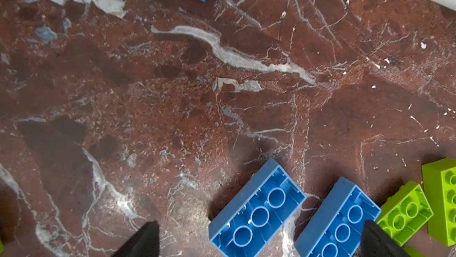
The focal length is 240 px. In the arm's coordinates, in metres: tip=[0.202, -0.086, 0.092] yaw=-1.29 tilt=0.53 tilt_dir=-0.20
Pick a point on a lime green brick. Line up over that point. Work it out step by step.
Lime green brick: pixel (446, 173)
Spot straight below the gripper: (225, 173)
Offset right in the picture ≈ 0.188 m
Offset up in the picture ≈ -0.011 m
Picture right, in the arm's axes = (cos(yaw), sin(yaw)) = (cos(-1.29), sin(-1.29)) = (0.277, -0.961)
Picture up, in the arm's axes = (-sin(yaw), cos(yaw)) = (0.961, 0.277)
Move = offset right × picture right + offset up × picture up = 0.188 × (0.277, -0.961) + (-0.011) × (0.961, 0.277) = (0.042, -0.184) m
New position = tip + move = (0.202, -0.086) + (0.042, -0.184) = (0.244, -0.270) m
Distance to move = √(0.042² + (-0.184)²) = 0.189 m
Already lined up (within 0.02 m)? 0.189 ≥ 0.02, so no
